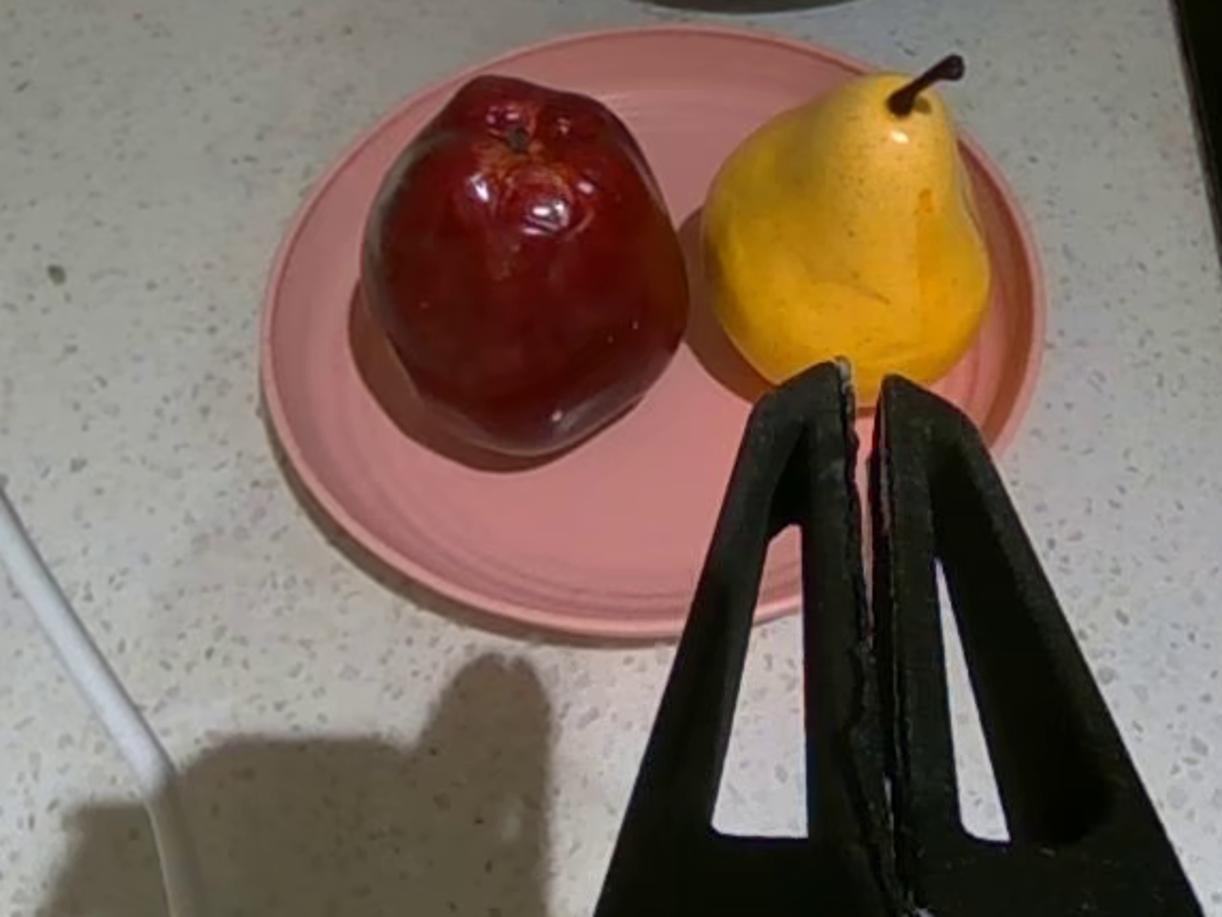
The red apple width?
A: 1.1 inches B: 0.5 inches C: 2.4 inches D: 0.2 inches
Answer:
C
